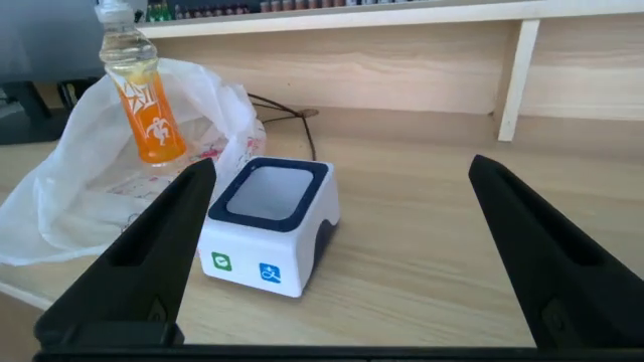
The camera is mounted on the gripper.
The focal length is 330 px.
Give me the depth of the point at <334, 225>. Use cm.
33.0 centimetres or so.
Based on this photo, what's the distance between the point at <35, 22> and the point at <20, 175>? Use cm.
They're about 30.3 centimetres apart.
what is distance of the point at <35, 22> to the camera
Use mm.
618 millimetres or so.
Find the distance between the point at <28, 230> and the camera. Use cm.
Its depth is about 34.9 centimetres.
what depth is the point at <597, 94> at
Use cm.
The depth is 45.6 centimetres.
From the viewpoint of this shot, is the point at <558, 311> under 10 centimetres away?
yep
